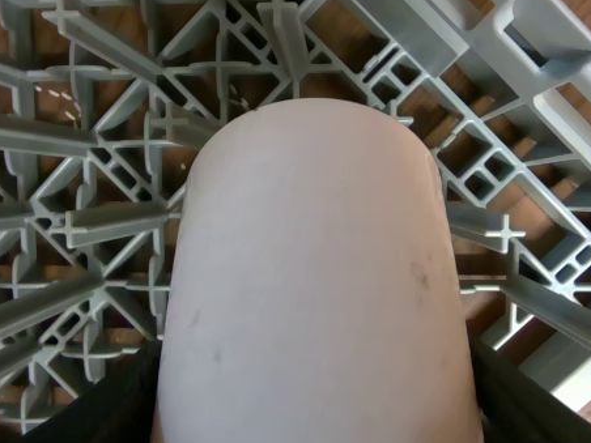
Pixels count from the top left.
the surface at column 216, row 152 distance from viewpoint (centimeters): 9.9
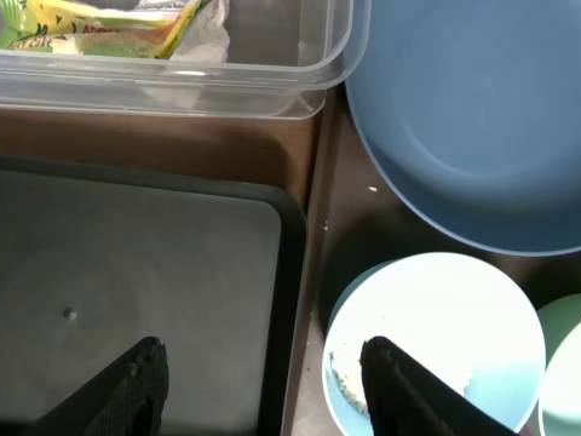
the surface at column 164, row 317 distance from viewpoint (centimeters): 23.8
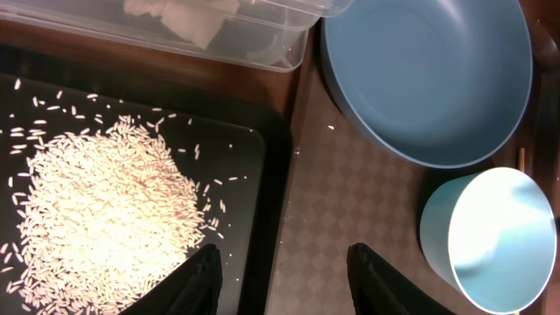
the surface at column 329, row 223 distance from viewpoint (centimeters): 24.1
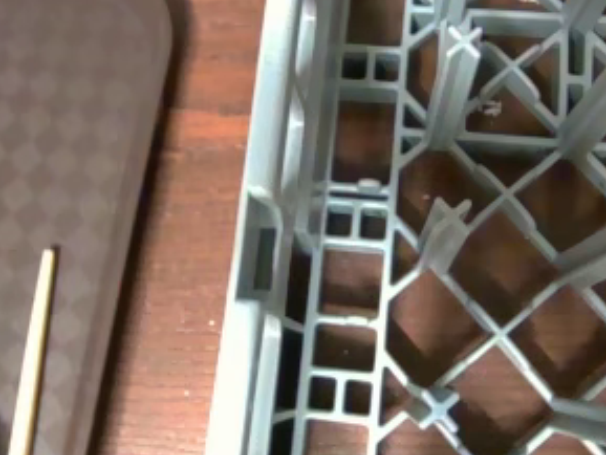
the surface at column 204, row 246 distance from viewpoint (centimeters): 29.3
